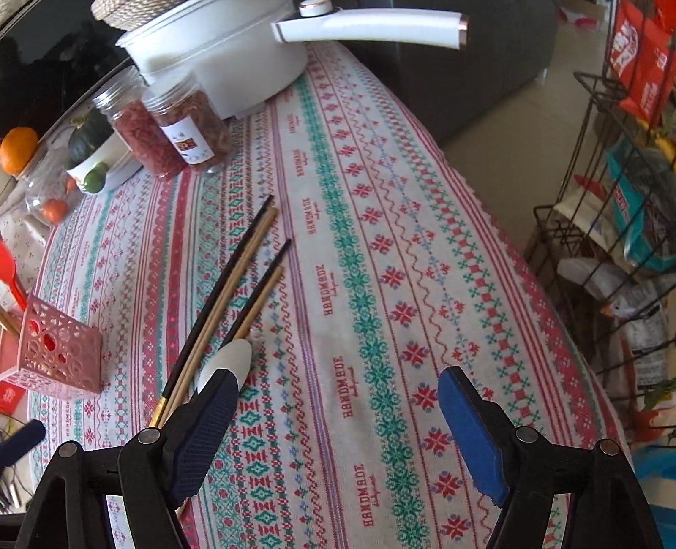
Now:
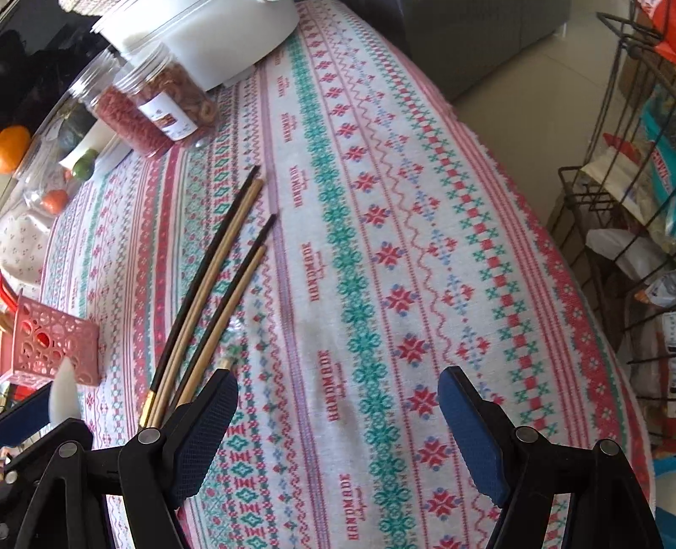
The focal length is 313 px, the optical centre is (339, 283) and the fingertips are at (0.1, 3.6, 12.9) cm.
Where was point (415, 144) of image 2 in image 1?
[413, 184]
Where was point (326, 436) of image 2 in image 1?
[341, 431]
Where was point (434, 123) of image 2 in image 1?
[430, 167]
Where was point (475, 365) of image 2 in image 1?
[468, 365]
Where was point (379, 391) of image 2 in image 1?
[387, 390]
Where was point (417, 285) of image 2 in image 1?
[417, 302]
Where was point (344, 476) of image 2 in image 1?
[358, 467]
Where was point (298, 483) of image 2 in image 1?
[314, 477]
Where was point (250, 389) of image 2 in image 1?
[268, 393]
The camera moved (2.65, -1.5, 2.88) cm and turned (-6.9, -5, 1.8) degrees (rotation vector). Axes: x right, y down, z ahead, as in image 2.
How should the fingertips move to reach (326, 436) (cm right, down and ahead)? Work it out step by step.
Match in image 1: (341, 431)
Lens distortion: noticeable, but triangulation still works here
Corrected for the turn = (341, 431) rotated by (6.9, 5, -1.8) degrees = (372, 387)
Parallax in y = 387 − 436 = -49 px
Pixels from centre = 387 − 283 = 104 px
Depth = (focal length × move down − pixels from centre × move ahead) / parallax = (313 × (-1.5) − 104 × 2.88) / (-49) = (-469.5 − 299.52) / (-49) = -769.02 / (-49) = 15.7 cm
Right of the camera ≈ -0.7 cm
Down from the camera ≈ 8.3 cm
From the fingertips = (right, down, depth) − fingertips = (-0.7, 8.3, 15.7) − (0.1, 3.6, 12.9) = (-0.8, 4.7, 2.8) cm
Is that point where the fingertips would close? no
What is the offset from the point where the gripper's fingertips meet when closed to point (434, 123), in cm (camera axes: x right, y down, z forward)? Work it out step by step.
Match in image 1: (430, 167)
Lens distortion: too large to triangulate
Depth ≈ 20.1 cm
Right of the camera ≈ 7.0 cm
Down from the camera ≈ -11.8 cm
From the fingertips = (right, down, depth) − fingertips = (7.0, -11.8, 20.1) − (0.1, 3.6, 12.9) = (6.9, -15.4, 7.2) cm
Is that point where the fingertips would close? no
